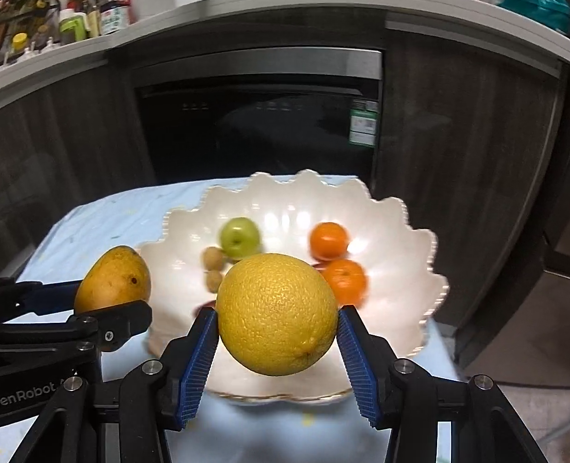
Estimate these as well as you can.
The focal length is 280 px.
Query: Estimate depth: the surface at x=270, y=290. Answer in a sentence.
Result: I'd say 10.9 cm.
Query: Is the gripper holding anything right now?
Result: Yes, it has a round yellow citrus fruit between its fingers.
Query: Can you measure the surface at x=270, y=290 to the oven seen at x=259, y=122? Tell me briefly.
Result: Straight line: 49.2 cm.
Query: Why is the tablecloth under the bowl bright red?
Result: It isn't red; it's light blue.
Query: From where this photo was taken, how far away is the surface at x=186, y=109? Answer in a sentence.
Result: Its depth is about 57.5 cm.
Query: The oven seen at x=259, y=122 or the mango seen at x=112, y=279: which one is nearer the camera? Answer in a sentence.
Result: The mango is in front.
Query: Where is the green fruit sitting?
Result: The green fruit is in the white scalloped bowl.
